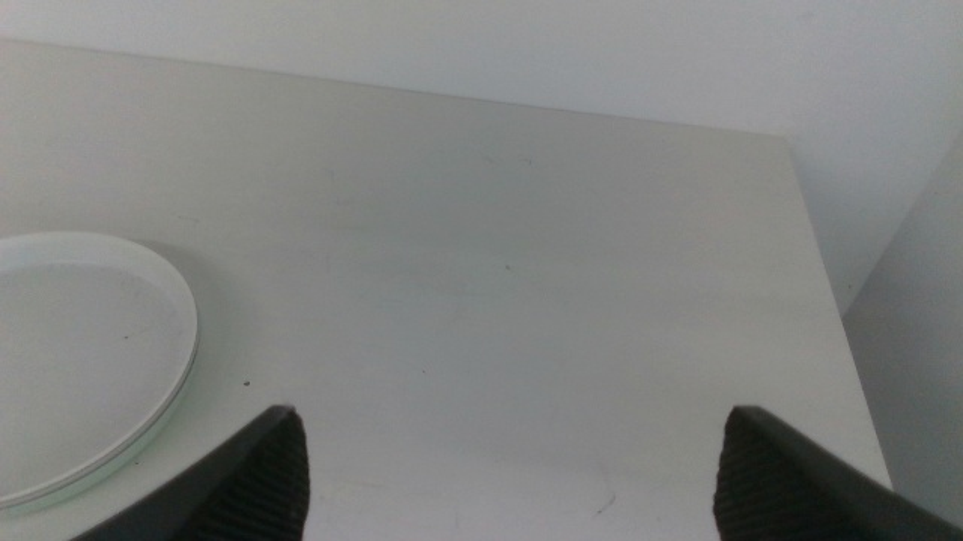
[request] How far away is the white bowl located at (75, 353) from the hand's fingertips?
A) 181mm
B) 375mm
C) 88mm
[reply] B)
